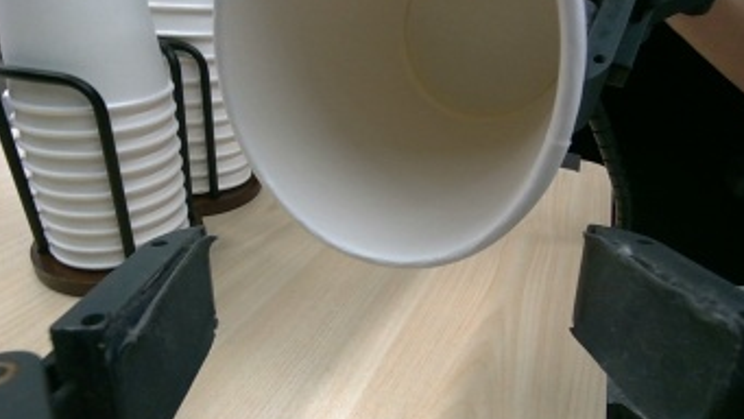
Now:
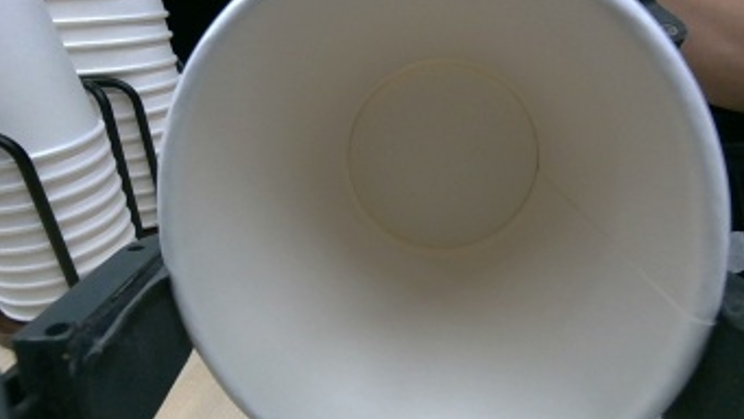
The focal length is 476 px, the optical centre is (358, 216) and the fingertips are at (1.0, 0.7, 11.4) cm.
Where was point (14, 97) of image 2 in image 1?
[97, 46]
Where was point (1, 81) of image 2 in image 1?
[89, 30]
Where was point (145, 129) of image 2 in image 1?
[207, 96]
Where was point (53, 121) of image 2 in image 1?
[130, 75]
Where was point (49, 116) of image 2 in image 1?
[126, 70]
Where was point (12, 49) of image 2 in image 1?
out of view
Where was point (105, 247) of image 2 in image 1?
[160, 205]
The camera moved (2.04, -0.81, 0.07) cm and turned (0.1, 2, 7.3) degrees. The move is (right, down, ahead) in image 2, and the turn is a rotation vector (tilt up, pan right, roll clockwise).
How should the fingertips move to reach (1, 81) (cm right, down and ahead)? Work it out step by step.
Match in image 1: (89, 30)
Lens distortion: small
Corrected for the turn = (89, 30) rotated by (-0.1, -2, -7.3) degrees = (45, 64)
Parallax in x = 45 − 1 = 44 px
Pixels from centre = 45 − 358 = -313 px
Depth = (focal length × move right − pixels from centre × move ahead) ÷ parallax = (476 × 2.04 − (-313) × 0.07) ÷ 44 = (971.04 − (-21.91)) ÷ 44 = 992.95 ÷ 44 = 22.6 cm
Right of the camera ≈ -17.2 cm
Down from the camera ≈ -6.5 cm
From the fingertips = (right, down, depth) − fingertips = (-17.2, -6.5, 22.6) − (1.0, 0.7, 11.4) = (-18.2, -7.2, 11.2) cm
Is that point where the fingertips would close? no
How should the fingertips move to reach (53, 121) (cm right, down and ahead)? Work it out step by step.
Match in image 1: (130, 75)
Lens distortion: small
Corrected for the turn = (130, 75) rotated by (-0.1, -2, -7.3) degrees = (93, 105)
Parallax in x = 93 − 53 = 40 px
Pixels from centre = 93 − 358 = -265 px
Depth = (focal length × move right − pixels from centre × move ahead) ÷ parallax = (476 × 2.04 − (-265) × 0.07) ÷ 40 = (971.04 − (-18.55)) ÷ 40 = 989.59 ÷ 40 = 24.7 cm
Right of the camera ≈ -16.0 cm
Down from the camera ≈ -5.0 cm
From the fingertips = (right, down, depth) − fingertips = (-16.0, -5.0, 24.7) − (1.0, 0.7, 11.4) = (-17.0, -5.7, 13.3) cm
Is that point where the fingertips would close? no
